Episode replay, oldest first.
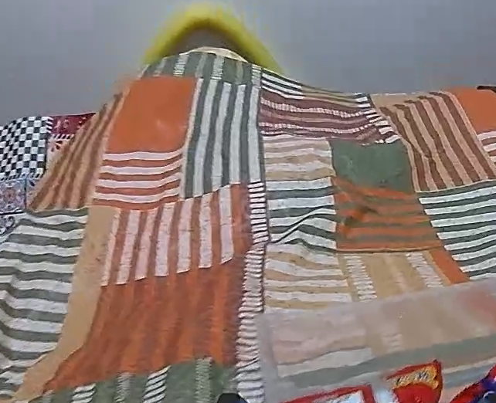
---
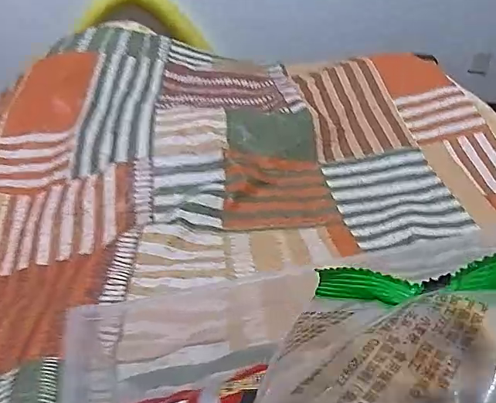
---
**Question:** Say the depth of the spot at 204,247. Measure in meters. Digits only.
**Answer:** 0.421

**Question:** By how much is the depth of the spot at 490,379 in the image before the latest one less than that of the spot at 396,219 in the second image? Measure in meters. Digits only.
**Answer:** 0.228

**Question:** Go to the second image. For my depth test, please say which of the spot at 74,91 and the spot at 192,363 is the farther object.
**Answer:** spot at 74,91

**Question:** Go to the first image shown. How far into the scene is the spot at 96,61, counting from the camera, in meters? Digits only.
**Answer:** 1.482

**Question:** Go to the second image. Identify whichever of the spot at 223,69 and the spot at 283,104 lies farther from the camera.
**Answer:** spot at 223,69

